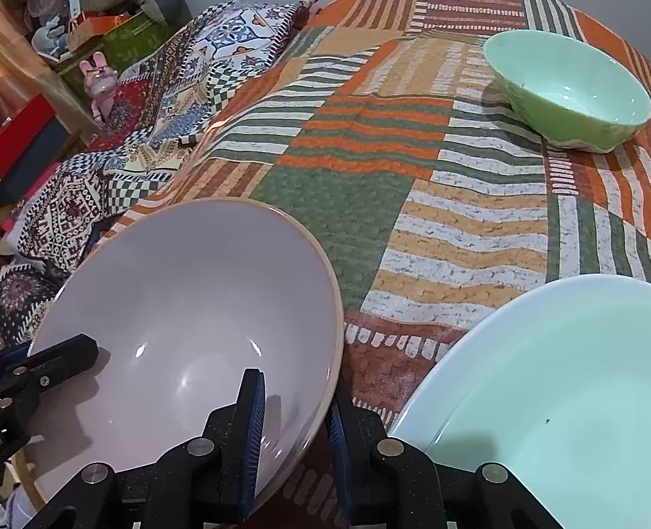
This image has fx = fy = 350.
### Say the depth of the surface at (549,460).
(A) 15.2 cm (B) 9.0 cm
B

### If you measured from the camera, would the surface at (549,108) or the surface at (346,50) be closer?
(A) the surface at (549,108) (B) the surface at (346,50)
A

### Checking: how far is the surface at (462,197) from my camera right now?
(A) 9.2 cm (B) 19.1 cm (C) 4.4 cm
B

